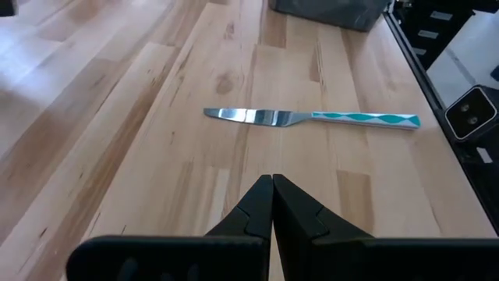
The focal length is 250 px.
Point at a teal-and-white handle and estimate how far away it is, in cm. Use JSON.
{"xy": [402, 121], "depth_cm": 27.1}
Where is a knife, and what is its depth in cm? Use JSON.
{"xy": [274, 118], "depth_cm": 26.0}
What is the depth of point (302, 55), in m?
0.344
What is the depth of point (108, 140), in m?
0.217
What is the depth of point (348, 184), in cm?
22.1
